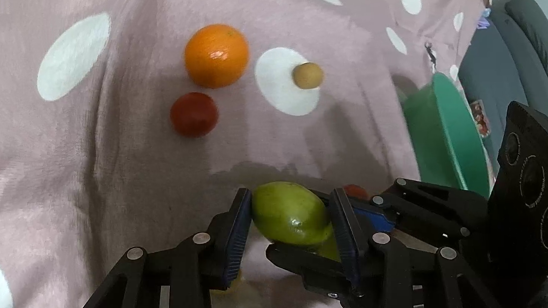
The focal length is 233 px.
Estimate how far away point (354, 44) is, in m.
0.267
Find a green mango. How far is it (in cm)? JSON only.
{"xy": [290, 212], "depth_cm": 10.4}
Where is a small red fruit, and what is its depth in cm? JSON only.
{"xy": [354, 190], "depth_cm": 17.8}
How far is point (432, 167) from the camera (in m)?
0.214
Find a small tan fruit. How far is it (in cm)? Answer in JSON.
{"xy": [307, 74], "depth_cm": 20.3}
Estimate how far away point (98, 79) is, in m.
0.092
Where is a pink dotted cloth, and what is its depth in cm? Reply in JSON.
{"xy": [105, 140], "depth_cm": 9.6}
